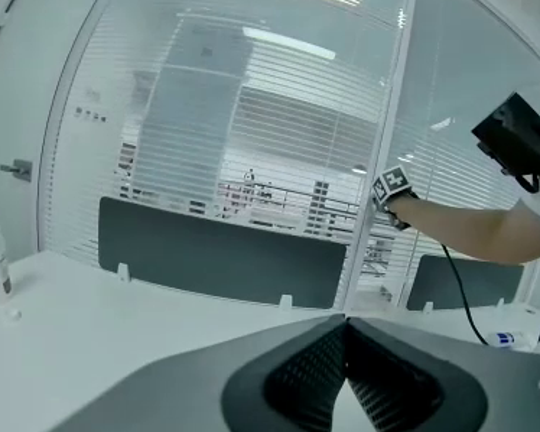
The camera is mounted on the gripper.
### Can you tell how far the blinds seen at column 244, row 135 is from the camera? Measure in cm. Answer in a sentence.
The estimated depth of the blinds seen at column 244, row 135 from the camera is 65.4cm.

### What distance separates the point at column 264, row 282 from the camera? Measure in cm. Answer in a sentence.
The camera is separated from the point at column 264, row 282 by 67.2cm.

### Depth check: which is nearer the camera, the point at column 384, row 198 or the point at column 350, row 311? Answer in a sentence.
From the camera's viewpoint, the closer of the point at column 384, row 198 and the point at column 350, row 311 is the point at column 384, row 198.

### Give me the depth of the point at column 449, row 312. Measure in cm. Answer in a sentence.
Relative to the camera, the point at column 449, row 312 sits at a depth of 64.4cm.

